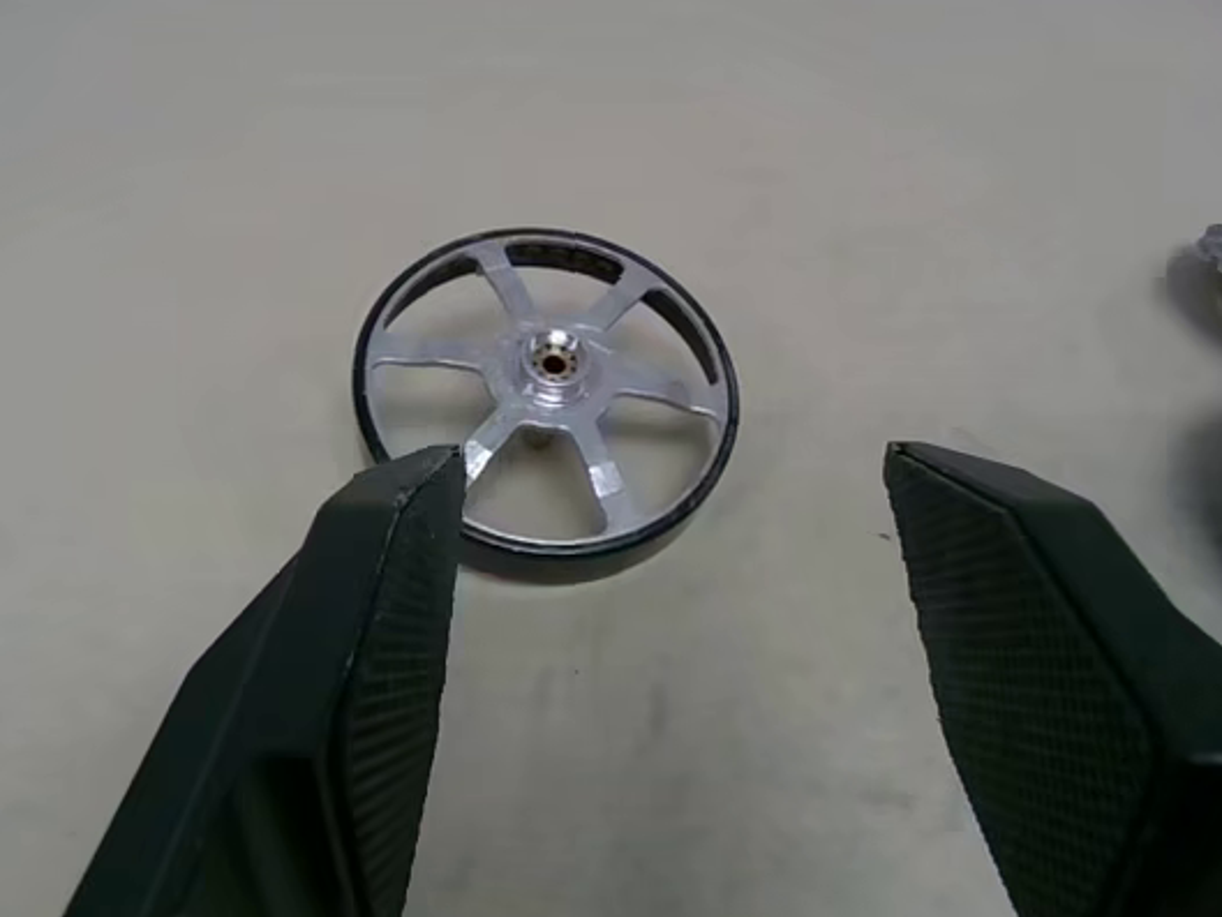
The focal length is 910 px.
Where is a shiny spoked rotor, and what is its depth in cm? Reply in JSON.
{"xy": [557, 366], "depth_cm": 16.7}
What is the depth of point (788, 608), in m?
0.155
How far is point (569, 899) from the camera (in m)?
0.120
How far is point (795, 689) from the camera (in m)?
0.144
